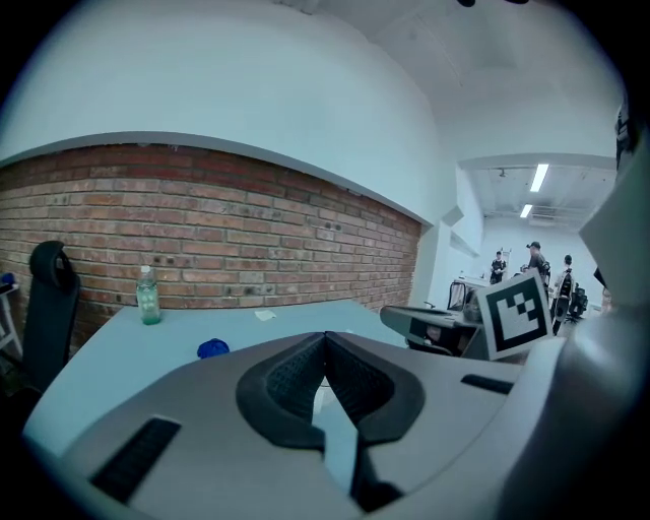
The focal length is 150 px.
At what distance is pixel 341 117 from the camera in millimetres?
630

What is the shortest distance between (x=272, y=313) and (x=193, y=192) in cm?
62.9

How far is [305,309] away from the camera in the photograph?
2.526 feet

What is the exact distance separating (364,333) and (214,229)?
2.557 ft

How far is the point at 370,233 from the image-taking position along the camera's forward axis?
1037 millimetres

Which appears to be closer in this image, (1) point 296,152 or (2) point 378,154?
(1) point 296,152

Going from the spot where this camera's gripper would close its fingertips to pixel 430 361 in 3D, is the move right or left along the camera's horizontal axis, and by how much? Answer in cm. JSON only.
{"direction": "right", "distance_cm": 4.5}

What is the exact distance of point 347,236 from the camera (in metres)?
0.932

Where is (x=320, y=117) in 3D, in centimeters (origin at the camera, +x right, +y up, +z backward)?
(-2.0, 66.8, -57.3)

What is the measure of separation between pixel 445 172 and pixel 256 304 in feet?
6.541

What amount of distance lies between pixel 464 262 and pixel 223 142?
165.90 inches

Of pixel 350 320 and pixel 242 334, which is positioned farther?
pixel 350 320

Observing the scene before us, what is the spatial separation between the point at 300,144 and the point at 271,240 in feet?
1.448

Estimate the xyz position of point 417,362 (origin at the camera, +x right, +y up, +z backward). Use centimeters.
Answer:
(4.6, -5.1, -6.1)

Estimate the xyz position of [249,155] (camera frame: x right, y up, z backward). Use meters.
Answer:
(-0.316, 0.432, -0.536)

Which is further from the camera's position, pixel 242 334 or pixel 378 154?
pixel 378 154

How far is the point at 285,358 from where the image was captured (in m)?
0.072

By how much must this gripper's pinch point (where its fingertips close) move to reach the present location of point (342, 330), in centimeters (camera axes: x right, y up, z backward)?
(7.0, -25.8, -51.6)

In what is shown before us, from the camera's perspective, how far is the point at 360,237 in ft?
3.252

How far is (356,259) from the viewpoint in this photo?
100.3 cm

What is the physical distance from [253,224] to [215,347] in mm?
501

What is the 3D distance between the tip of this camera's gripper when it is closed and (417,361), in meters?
0.062

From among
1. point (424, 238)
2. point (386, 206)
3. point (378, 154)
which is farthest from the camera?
point (424, 238)

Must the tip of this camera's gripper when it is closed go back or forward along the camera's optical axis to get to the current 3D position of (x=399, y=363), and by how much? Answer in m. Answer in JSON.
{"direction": "back", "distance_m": 0.047}

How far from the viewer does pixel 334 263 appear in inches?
35.77

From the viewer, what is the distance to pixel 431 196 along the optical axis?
1.225 m

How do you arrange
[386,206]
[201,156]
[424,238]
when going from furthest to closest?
[424,238] > [386,206] > [201,156]
